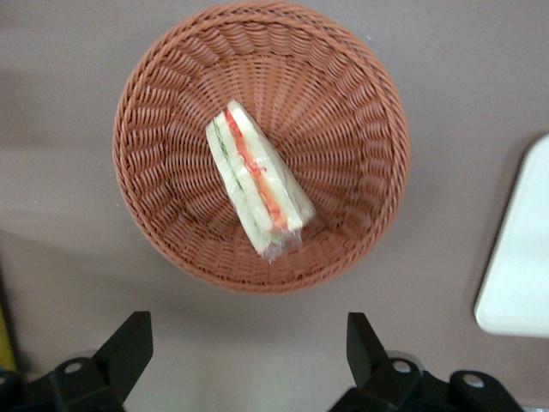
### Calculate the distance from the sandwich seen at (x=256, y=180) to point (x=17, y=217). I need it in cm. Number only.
33.9

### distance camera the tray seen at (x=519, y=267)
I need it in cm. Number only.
41.6

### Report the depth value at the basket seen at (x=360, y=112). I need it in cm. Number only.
33.7

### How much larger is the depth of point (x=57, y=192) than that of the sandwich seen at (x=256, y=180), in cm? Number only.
11.4

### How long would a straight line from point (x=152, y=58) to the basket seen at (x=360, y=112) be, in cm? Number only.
20.4

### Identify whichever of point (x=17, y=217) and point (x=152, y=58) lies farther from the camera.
point (x=17, y=217)

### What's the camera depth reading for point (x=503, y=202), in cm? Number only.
38.8

